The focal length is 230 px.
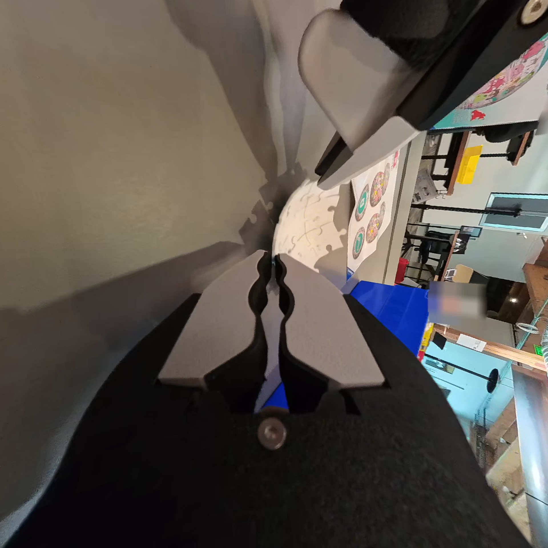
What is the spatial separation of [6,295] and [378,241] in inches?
17.54

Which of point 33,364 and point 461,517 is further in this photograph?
point 33,364

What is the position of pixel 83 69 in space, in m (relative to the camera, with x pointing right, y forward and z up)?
(-0.057, 0.068, 0.061)

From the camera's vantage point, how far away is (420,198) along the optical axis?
2060mm

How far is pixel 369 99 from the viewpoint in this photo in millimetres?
97

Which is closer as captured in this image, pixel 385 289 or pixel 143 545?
pixel 143 545

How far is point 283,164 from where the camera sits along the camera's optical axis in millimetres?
152

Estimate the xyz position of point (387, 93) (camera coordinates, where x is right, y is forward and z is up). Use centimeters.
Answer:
(4.7, 9.5, 7.4)

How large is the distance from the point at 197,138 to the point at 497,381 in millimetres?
5240

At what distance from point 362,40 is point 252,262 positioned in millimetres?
95

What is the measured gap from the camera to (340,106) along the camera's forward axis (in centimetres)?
10.1

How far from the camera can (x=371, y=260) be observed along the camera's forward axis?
0.41m

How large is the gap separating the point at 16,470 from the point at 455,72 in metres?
0.20

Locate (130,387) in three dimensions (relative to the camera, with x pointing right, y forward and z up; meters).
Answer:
(-0.038, 0.061, -0.030)

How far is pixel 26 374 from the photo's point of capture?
0.248 ft

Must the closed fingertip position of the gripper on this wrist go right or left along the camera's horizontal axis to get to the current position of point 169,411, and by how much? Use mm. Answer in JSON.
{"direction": "left", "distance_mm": 25}

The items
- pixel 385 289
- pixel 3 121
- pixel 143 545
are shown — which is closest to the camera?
pixel 143 545

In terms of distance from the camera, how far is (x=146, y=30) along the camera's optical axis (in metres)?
0.08

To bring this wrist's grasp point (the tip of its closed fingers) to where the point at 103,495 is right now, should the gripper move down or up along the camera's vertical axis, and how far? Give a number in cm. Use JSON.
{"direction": "down", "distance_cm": 5.0}

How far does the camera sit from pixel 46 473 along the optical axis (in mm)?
87

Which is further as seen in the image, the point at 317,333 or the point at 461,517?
the point at 317,333

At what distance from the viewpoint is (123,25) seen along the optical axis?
7.3cm

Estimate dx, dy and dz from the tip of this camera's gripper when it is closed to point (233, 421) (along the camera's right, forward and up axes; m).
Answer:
(-0.008, -0.092, -0.043)

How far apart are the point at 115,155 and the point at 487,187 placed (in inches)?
267.20

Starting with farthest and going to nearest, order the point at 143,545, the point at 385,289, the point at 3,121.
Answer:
the point at 385,289
the point at 3,121
the point at 143,545

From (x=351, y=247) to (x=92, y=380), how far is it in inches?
11.36

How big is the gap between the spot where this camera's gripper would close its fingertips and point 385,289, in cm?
26.9
